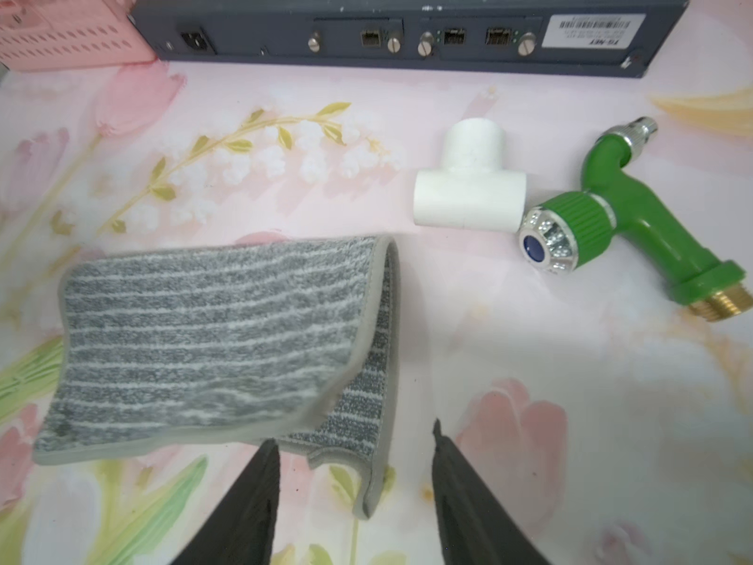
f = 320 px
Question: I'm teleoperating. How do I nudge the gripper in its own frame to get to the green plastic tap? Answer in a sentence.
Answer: Measured from the fingertips in the gripper frame, the green plastic tap lies 10.7 centimetres to the right, 3.8 centimetres up and 9.0 centimetres forward.

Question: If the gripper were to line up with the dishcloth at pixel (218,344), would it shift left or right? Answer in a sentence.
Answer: To grasp the dishcloth at pixel (218,344), the jaws have to slide left.

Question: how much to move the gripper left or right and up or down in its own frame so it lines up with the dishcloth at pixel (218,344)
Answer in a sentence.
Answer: Move the gripper 9.4 centimetres to the left and 4.7 centimetres down.

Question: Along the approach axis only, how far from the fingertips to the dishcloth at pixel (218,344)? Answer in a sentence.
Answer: The fingertips would draw even with the dishcloth at pixel (218,344) after a forward move of 11.2 centimetres.

